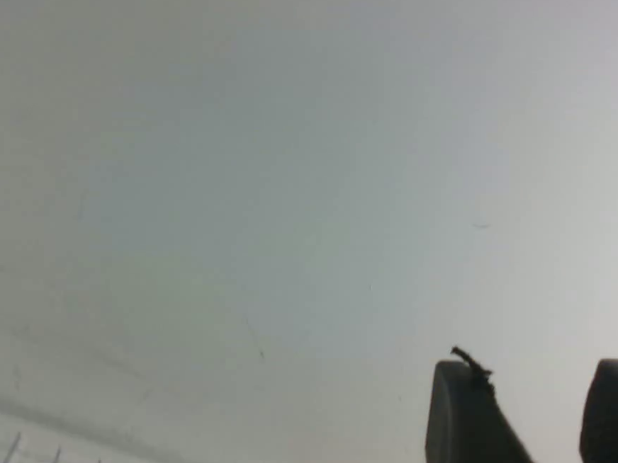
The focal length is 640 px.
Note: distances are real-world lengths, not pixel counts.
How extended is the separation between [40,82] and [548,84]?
276mm

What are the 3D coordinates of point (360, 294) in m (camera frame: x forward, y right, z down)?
(0.391, 0.031, 0.038)

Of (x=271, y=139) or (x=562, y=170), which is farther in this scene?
(x=562, y=170)

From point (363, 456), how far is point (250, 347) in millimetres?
116

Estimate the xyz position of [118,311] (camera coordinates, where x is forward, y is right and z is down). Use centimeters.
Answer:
(36.4, -10.9, 4.6)

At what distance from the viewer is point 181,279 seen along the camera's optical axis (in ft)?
1.197

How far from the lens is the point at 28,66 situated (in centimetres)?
31.7

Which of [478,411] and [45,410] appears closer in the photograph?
[478,411]

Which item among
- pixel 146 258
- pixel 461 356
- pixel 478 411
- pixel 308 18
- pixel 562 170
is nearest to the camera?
pixel 478 411

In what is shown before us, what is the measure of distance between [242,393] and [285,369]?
1.20 inches

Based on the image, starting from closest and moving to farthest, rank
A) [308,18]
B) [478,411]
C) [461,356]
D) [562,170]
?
[478,411], [308,18], [562,170], [461,356]

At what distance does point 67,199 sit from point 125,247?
4.0 centimetres

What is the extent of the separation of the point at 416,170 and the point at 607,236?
136mm

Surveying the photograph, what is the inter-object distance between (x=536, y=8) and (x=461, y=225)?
0.126 meters

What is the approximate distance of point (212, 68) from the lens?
333 mm

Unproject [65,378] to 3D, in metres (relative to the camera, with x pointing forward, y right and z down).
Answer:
(0.369, -0.143, 0.086)

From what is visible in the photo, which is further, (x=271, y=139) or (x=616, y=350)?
(x=616, y=350)

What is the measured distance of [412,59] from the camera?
1.156 feet

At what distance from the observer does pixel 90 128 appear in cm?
33.1

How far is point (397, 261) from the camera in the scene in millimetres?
388

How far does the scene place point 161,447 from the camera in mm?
395

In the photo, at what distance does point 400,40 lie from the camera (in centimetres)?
34.8

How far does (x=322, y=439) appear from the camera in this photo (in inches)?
16.42
